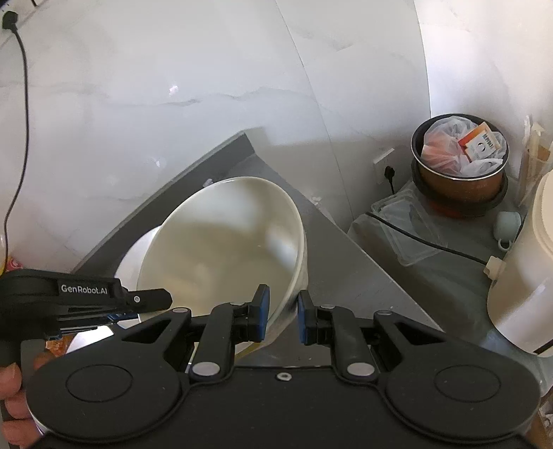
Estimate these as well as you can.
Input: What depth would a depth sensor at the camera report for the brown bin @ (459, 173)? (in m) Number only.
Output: 0.419
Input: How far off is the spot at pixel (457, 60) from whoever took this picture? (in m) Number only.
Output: 0.447
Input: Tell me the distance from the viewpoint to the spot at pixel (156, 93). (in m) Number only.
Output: 0.351
